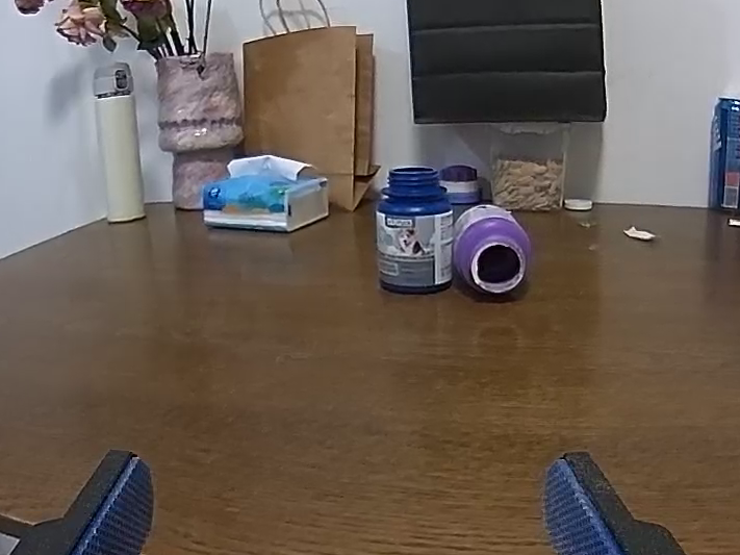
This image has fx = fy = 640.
**Would the cream flask need a longer hook than the purple bottle @ (491,253) to pull it in to the camera?**
yes

**If a tool sweeps the cream flask leftward in the camera image, does the cream flask get closer to the dark blue jar?**
no

**In which direction, rightward or leftward from the camera, would a sideways sweep of the cream flask bring it into contact with the purple bottle @ (491,253)?**
rightward

**Reading the picture as a north-up map, is the cream flask further south than the purple bottle @ (491,253)?**
no

**If the camera's near clipping plane were pushed steadily outward, which of the cream flask or the purple bottle @ (491,253) would get clipped first?**
the purple bottle

